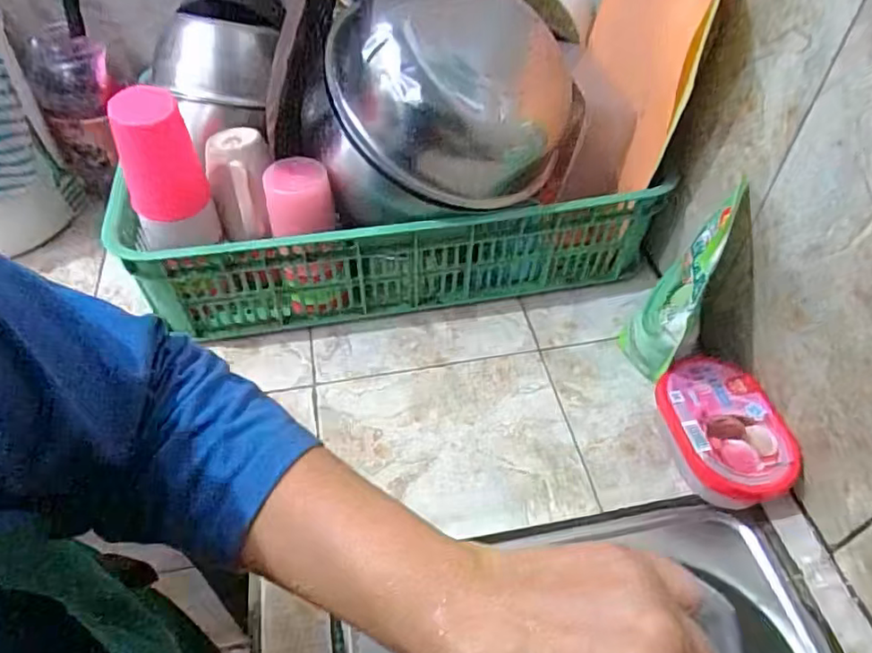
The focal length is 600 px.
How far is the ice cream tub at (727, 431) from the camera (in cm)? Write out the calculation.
Edge pixels: (688, 356), (761, 503)
Real span ≈ 15.7 cm
Span in the image = √((761 − 688)² + (503 − 356)²) = 164 px
Depth = focal length × real span / span in the image = 600 × 15.7 / 164 = 57.4 cm
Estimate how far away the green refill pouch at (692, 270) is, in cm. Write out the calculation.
Edge pixels: (748, 187), (621, 350)
Real span ≈ 20.3 cm
Span in the image = √((748 − 621)² + (350 − 187)²) = 207 px
Depth = focal length × real span / span in the image = 600 × 20.3 / 207 = 58.8 cm
